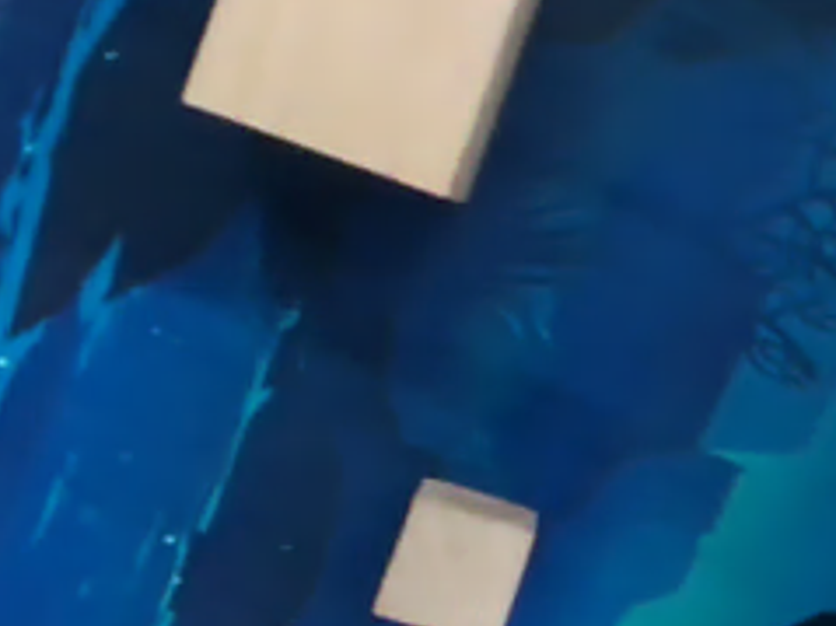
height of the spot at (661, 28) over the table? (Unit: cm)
0.0 centimeters

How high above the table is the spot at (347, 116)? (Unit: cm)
5.9 centimeters

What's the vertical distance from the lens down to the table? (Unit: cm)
40.0 centimeters

